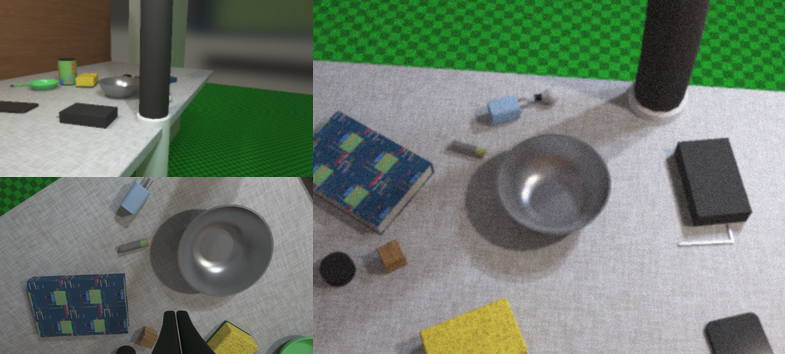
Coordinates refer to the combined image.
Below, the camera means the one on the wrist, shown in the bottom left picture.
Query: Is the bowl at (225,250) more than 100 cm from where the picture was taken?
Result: no
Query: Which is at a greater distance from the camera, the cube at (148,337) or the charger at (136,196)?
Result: the cube
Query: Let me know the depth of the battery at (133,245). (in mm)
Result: 388 mm
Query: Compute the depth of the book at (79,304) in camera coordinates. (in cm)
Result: 41.3 cm
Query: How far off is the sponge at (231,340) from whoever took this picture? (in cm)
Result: 43.1 cm
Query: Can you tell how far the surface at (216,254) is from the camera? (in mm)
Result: 408 mm
